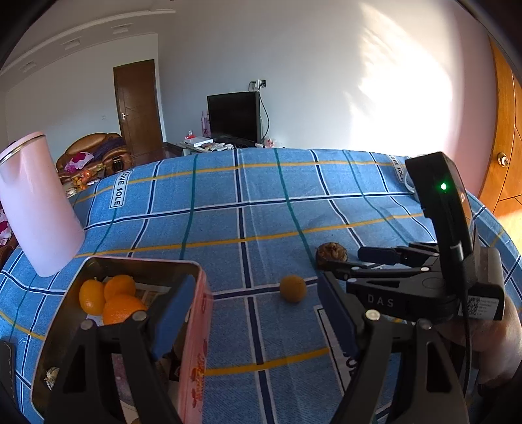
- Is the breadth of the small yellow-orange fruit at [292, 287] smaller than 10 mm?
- no
